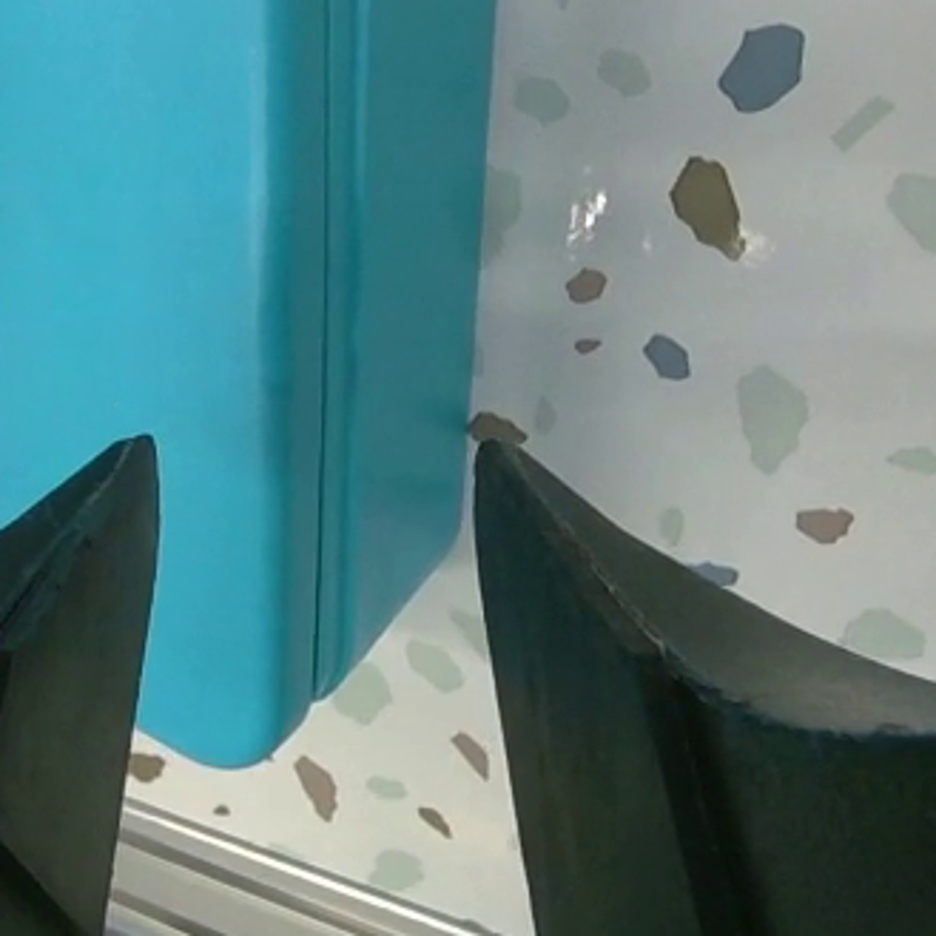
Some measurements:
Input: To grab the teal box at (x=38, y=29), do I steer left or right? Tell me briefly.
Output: Hmm, left.
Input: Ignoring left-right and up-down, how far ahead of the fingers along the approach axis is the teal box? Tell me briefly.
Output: About 2.5 in, forward only.
